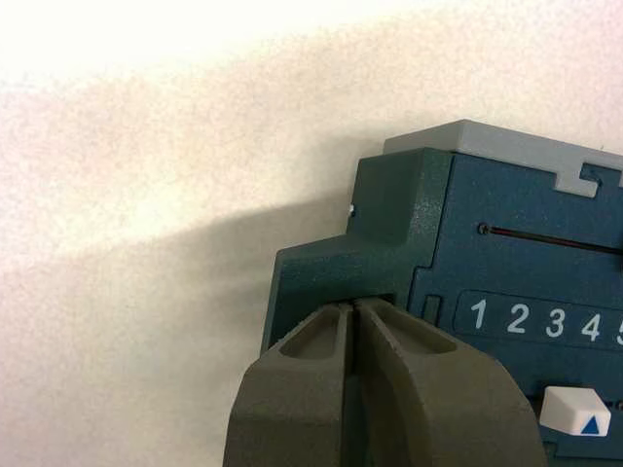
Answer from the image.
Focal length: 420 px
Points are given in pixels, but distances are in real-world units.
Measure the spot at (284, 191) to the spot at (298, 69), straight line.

5.3 cm.

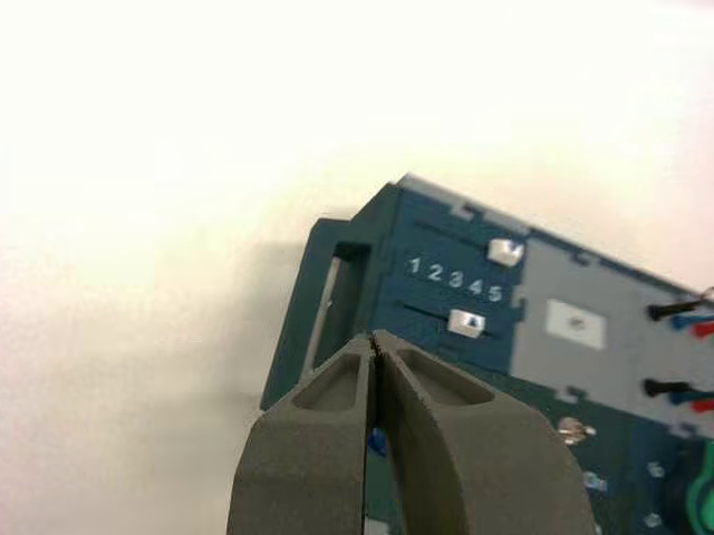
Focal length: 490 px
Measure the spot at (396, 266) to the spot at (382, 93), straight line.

19.5 cm.

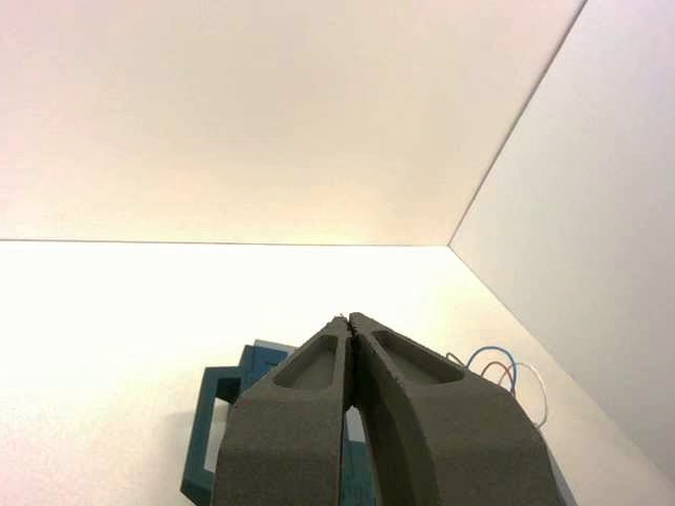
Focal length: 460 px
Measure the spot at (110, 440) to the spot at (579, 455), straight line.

58.5 cm.

